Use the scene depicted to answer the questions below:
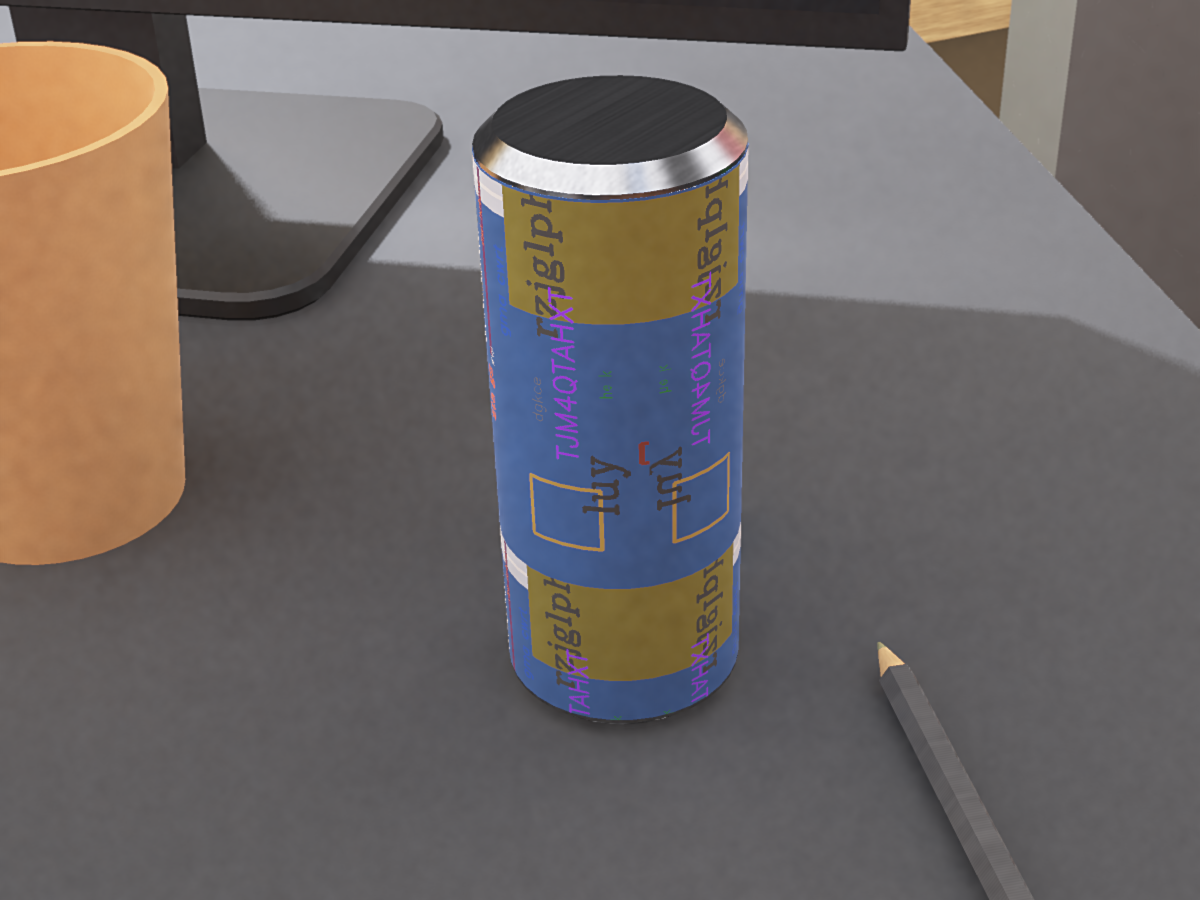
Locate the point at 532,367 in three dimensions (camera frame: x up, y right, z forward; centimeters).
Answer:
(1.6, -1.3, 33.1)

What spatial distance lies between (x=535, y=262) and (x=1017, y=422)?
0.210 m

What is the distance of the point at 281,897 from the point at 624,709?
8.3cm

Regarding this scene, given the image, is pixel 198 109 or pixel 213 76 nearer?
pixel 198 109

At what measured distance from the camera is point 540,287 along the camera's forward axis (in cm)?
32.0

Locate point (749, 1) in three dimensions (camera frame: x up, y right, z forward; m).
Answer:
(0.140, 0.047, 0.531)

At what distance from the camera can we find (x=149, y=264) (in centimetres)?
41.0

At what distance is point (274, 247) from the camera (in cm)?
56.5

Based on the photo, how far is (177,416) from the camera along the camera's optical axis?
0.448 m

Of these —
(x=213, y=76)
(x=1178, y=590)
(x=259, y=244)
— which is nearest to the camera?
(x=1178, y=590)

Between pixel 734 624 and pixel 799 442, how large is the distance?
0.105 meters

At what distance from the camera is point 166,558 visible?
17.22 inches

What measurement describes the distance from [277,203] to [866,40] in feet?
0.689

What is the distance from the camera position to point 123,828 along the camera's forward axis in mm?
357

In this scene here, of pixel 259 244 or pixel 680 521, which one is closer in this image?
pixel 680 521

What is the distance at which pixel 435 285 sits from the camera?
1.840 ft

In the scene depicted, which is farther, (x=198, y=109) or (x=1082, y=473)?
(x=198, y=109)

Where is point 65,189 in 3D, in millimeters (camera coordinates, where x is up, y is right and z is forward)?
(58, -119, 378)

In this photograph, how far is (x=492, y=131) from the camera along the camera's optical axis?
0.322 m

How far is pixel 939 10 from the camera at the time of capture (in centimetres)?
342.1

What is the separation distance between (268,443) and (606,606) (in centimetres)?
16.1

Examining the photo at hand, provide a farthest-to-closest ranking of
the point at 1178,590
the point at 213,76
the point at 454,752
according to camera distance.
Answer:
the point at 213,76 → the point at 1178,590 → the point at 454,752

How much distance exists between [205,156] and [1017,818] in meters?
0.408
